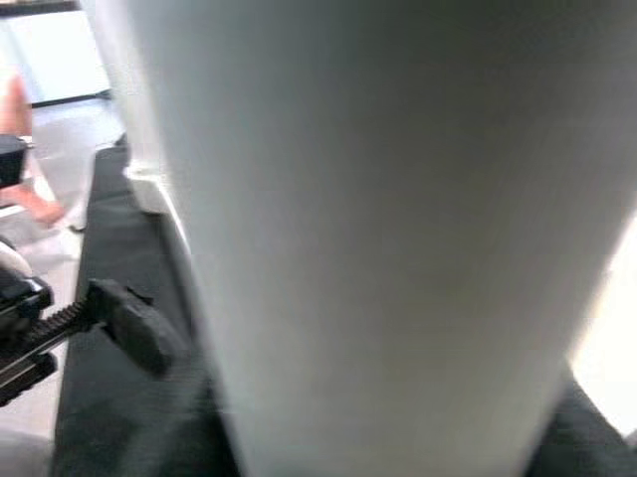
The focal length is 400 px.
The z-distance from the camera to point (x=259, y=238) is 1.9 inches.
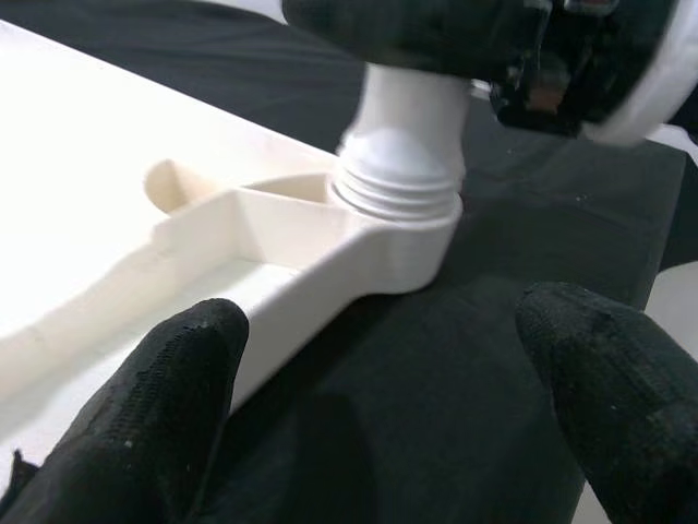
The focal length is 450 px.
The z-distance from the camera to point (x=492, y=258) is 9.1 inches.
